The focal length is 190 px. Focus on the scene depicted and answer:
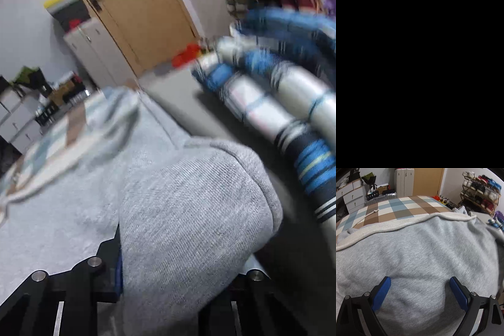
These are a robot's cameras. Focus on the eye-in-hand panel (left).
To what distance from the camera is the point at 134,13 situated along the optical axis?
1.19 metres

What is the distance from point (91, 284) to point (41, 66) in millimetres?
1730

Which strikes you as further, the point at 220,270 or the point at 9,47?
the point at 9,47

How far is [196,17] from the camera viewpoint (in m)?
1.34

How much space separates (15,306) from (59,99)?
1.23 m

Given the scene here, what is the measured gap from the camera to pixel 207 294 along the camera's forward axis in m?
0.06

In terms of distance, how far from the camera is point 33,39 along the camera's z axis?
3.180 feet

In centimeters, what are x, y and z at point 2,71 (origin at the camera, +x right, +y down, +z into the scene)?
(-135.5, -84.8, 97.0)

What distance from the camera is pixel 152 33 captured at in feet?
4.50

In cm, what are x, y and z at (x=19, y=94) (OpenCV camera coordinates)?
(-103.0, -54.5, 96.0)

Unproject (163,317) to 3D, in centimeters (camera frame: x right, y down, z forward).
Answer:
(0.0, 5.6, 5.4)

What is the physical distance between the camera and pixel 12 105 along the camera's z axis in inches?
36.80

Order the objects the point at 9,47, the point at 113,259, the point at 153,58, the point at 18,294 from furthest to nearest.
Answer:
1. the point at 153,58
2. the point at 9,47
3. the point at 113,259
4. the point at 18,294

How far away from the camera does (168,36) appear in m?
1.44

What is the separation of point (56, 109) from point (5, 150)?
2.684 ft

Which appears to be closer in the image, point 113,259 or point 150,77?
point 113,259

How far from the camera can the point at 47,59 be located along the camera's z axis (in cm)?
113.0

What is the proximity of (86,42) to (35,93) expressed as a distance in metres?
0.60

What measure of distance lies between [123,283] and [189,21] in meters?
1.97

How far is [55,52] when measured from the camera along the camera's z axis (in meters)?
1.13

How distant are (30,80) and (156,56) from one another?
43.66 inches

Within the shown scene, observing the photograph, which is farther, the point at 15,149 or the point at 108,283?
the point at 15,149

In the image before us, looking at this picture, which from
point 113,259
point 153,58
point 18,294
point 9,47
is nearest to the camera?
point 18,294
